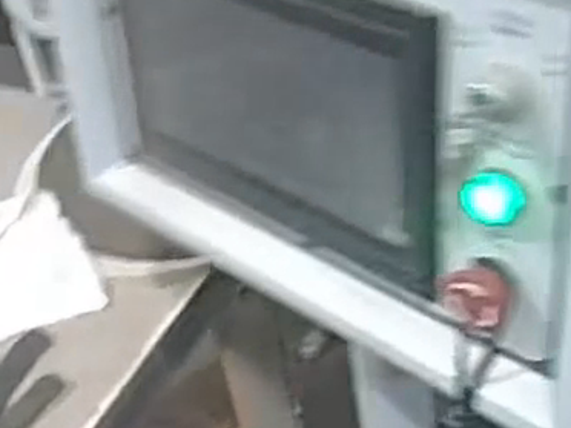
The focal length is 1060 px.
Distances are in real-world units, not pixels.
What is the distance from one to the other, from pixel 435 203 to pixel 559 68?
12.9cm

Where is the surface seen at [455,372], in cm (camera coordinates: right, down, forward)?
(10.0, 9.3, 62.7)

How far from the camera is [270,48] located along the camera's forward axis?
64.0 cm

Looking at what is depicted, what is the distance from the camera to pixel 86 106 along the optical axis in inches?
32.10

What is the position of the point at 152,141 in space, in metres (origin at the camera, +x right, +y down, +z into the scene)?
(-0.098, -0.054, 0.787)

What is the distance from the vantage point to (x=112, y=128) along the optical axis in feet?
2.653

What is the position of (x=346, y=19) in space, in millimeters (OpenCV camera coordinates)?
(33, -108, 575)

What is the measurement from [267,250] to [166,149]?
0.358 feet

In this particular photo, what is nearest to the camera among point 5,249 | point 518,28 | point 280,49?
point 518,28

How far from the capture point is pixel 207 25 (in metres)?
0.672

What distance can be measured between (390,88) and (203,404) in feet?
4.258

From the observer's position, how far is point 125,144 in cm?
81.0

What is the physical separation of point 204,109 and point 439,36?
234mm

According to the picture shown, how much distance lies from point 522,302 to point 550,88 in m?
0.142

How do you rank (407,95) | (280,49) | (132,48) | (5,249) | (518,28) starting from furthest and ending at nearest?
1. (5,249)
2. (132,48)
3. (280,49)
4. (407,95)
5. (518,28)

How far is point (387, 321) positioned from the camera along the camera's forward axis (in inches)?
26.41

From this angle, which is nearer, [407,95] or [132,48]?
[407,95]

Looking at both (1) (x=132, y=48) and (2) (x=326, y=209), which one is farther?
(1) (x=132, y=48)

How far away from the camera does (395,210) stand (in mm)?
622

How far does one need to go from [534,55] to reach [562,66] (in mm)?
17

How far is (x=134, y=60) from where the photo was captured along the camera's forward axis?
2.482ft

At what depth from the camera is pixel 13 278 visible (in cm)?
119.7

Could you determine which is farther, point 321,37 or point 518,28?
point 321,37
